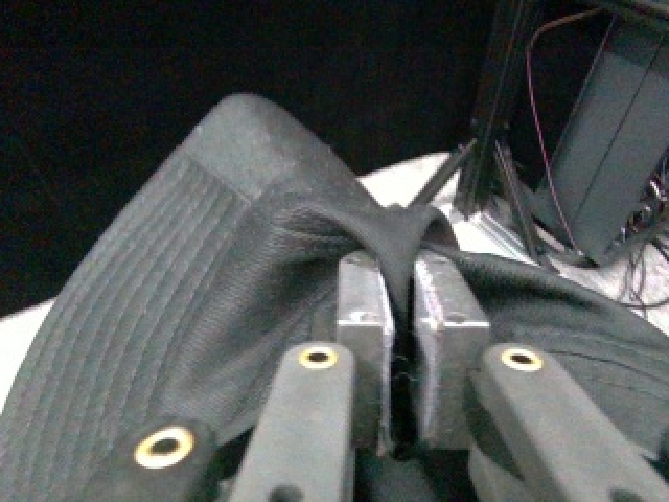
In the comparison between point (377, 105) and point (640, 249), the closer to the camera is point (377, 105).
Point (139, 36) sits 2.7 ft from the camera.
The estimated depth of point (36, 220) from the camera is 3.2 ft.
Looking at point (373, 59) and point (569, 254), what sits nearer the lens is point (373, 59).
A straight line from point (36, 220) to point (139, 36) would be 1.5 ft long.
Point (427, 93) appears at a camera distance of 4.1 ft.
